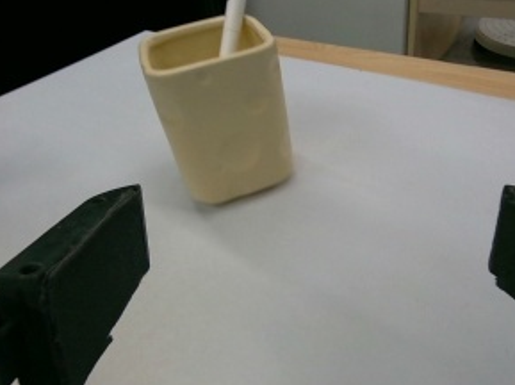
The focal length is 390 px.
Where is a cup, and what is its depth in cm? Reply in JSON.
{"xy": [220, 109], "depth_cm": 23.4}
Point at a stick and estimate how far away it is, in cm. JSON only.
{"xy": [232, 18], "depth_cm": 26.2}
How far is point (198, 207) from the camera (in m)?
0.290
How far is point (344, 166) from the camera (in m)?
0.303
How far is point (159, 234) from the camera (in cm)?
27.4
